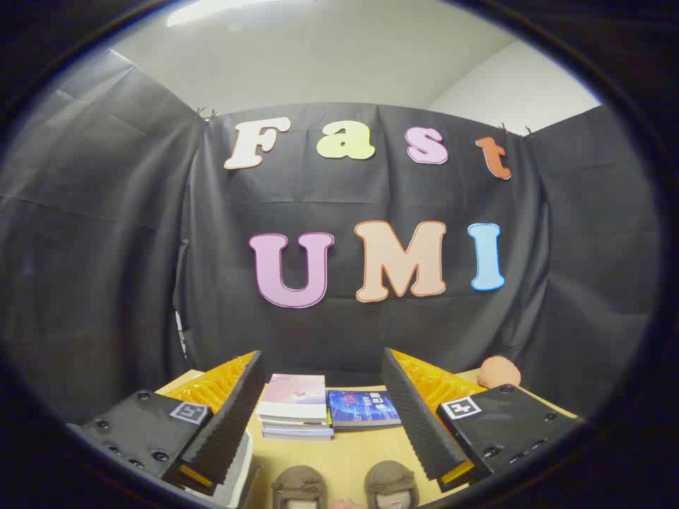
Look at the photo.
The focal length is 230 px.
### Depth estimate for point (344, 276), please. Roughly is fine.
87 centimeters

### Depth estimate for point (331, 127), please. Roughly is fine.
92 centimeters

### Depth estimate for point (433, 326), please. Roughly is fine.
86 centimeters

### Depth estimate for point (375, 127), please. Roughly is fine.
93 centimeters

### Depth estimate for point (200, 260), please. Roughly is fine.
83 centimeters

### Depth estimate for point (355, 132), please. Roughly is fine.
92 centimeters

